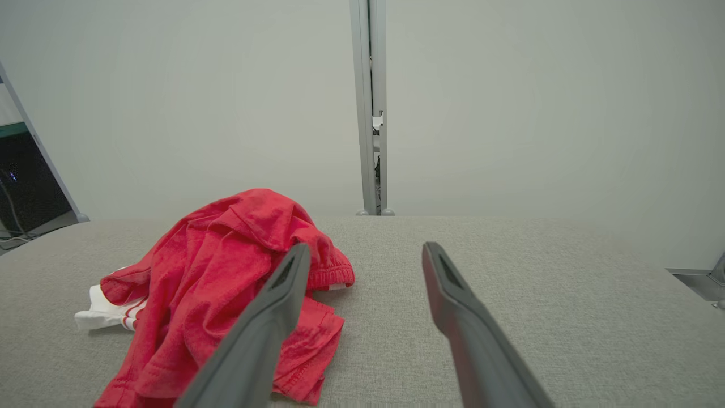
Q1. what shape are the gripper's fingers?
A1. they're long and narrow, like slim bars.

Q2. Estimate the distance from the camera to the garment @ (x=226, y=283).
A2. 19.2 cm

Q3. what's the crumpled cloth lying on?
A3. it's lying on a flat grey surface.

Q4. From where the camera sits, does point (x=187, y=297) lie nearer than point (x=344, y=343)? Yes or no?
A4. yes

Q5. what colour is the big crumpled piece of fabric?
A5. bright red

